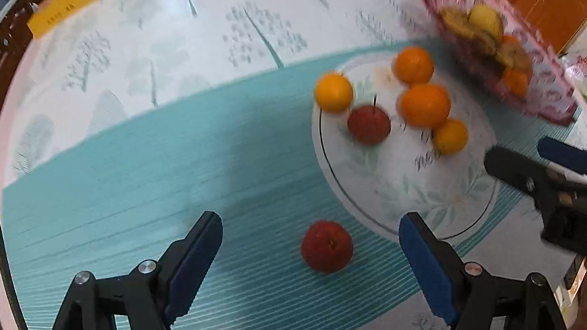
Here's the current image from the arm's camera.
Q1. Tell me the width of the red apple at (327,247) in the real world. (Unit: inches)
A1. 1.3in.

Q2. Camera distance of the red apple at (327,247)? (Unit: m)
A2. 0.148m.

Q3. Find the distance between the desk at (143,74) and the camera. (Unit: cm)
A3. 22.5cm.

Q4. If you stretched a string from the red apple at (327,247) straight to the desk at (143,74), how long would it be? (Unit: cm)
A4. 24.7cm.

